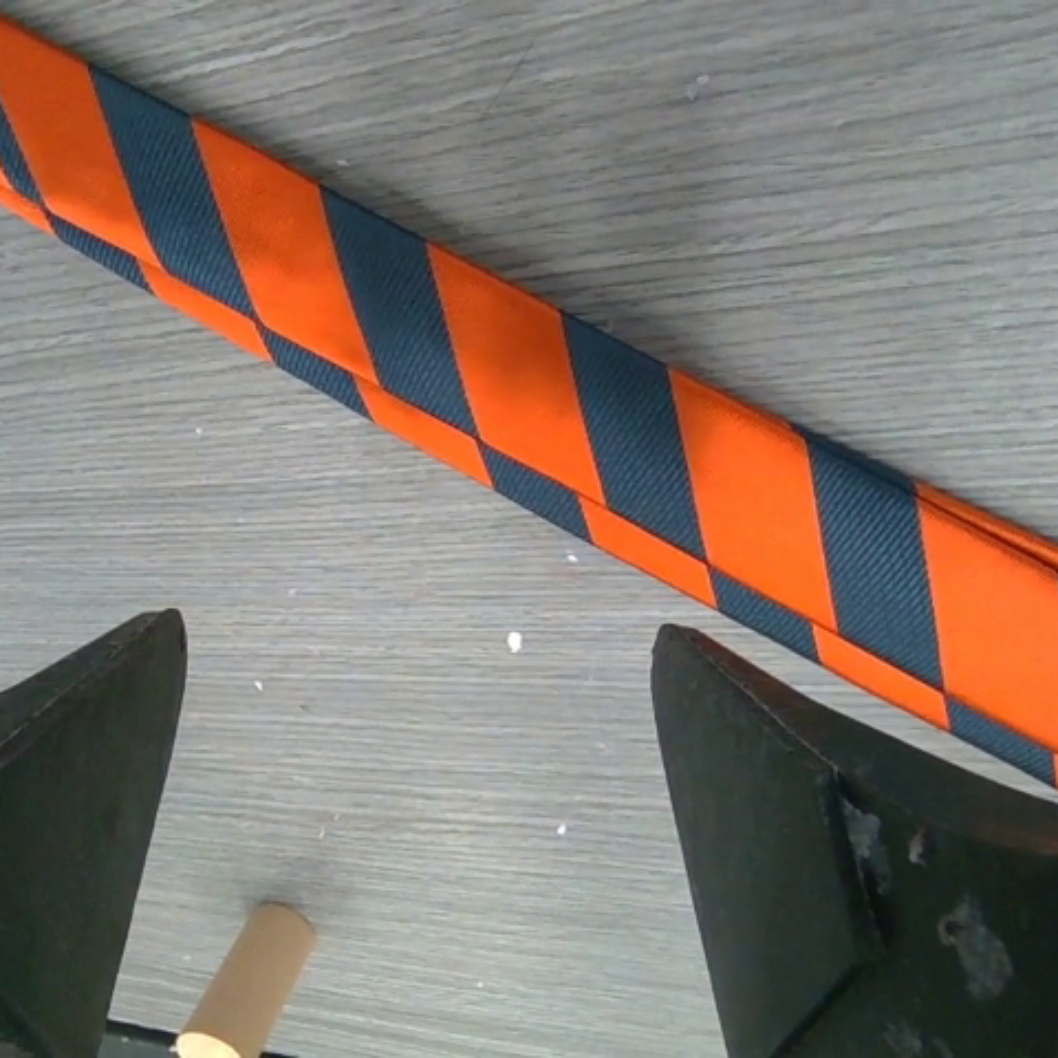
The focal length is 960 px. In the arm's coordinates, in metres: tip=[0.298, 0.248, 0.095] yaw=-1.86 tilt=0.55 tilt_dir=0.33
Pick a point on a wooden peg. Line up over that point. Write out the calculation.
Wooden peg: at (247, 997)
Where the gripper would land: (527, 473)
Offset right in the image ~ -0.074 m
Offset up in the image ~ -0.174 m
Image right, in the arm's axes = (cos(yaw), sin(yaw)) = (cos(-1.86), sin(-1.86)) = (-0.285, -0.958)
Image up, in the arm's axes = (-sin(yaw), cos(yaw)) = (0.958, -0.285)
Move = offset right * image right + offset up * image up = -0.074 * (-0.285, -0.958) + (-0.174) * (0.958, -0.285) = (-0.146, 0.120) m
Target = tip + move = (0.298, 0.248) + (-0.146, 0.120) = (0.152, 0.368) m
Distance to move = sqrt((-0.146)**2 + 0.120**2) = 0.189 m
Already lined up (within 0.02 m)? 0.189 >= 0.02, so no
